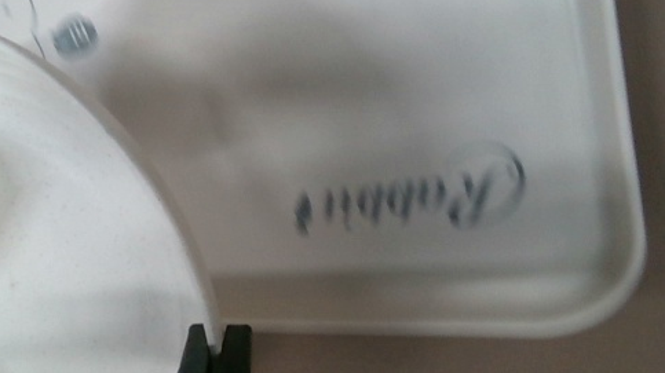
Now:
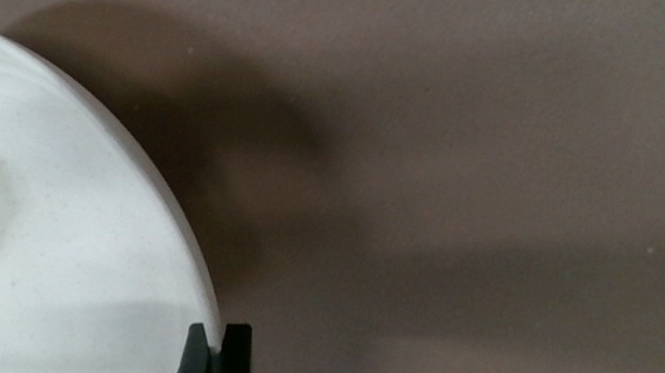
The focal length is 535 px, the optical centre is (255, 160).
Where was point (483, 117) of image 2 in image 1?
out of view
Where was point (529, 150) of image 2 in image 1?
out of view
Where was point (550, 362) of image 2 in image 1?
out of view
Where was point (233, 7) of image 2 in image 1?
out of view
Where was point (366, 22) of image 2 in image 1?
out of view
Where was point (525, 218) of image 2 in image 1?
out of view
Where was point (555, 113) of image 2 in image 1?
out of view
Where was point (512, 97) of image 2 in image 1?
out of view
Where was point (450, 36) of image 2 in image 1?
out of view
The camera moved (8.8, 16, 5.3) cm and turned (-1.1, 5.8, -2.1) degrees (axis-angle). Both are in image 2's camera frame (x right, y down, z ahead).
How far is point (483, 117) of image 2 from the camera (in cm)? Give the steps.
In image 1: out of view, so can't triangulate
Depth by eye ≈ 14.6 cm
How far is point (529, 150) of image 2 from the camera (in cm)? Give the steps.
In image 1: out of view, so can't triangulate
Depth by eye ≈ 14.4 cm
